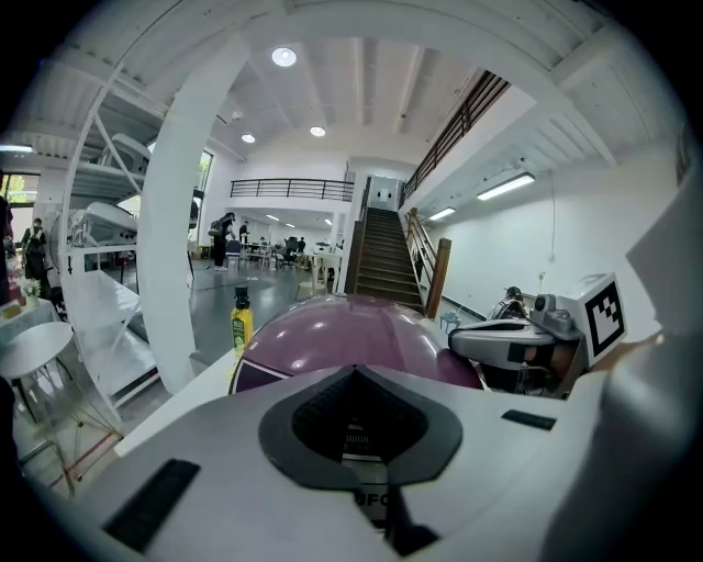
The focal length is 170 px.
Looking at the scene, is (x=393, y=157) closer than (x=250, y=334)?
No

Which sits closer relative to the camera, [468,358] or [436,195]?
[468,358]

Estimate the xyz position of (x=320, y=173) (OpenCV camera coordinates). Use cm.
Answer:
(-123.7, -450.3, 602.4)

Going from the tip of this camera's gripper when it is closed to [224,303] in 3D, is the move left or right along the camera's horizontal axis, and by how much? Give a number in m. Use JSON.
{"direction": "left", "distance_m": 1.771}

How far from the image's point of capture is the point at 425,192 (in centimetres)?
331.0

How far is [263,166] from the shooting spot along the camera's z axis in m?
5.853

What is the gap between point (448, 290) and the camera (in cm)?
421.8

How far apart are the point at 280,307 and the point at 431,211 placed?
489.2cm

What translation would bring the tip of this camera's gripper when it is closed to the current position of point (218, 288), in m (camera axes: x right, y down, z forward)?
(-2.371, 0.022, 2.407)

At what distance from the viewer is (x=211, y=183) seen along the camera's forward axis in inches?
196.34

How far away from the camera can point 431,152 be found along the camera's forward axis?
10.721ft

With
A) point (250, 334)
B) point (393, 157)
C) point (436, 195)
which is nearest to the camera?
point (250, 334)

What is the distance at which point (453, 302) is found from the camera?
154.90 inches

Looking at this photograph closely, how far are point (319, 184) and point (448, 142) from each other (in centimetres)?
495.7

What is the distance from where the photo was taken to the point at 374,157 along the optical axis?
18.867 ft

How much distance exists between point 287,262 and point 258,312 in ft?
13.011

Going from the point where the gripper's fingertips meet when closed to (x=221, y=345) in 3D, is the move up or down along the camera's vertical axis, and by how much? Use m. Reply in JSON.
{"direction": "down", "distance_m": 0.493}

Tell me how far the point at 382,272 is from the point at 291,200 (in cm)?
518.2

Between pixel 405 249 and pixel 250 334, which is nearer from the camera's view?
pixel 250 334

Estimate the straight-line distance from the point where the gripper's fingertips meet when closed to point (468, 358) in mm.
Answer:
130

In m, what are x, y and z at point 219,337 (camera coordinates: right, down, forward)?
(-1.243, 0.509, 1.298)

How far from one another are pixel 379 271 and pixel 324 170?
5370mm

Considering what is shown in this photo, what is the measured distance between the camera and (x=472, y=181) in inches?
92.17

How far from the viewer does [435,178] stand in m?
2.787

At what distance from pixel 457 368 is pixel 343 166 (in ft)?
24.978

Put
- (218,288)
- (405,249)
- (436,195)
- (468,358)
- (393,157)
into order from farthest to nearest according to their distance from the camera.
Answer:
(393,157) > (405,249) > (436,195) > (218,288) > (468,358)

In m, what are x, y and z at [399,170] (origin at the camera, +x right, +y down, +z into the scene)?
(2.071, -4.825, 6.130)
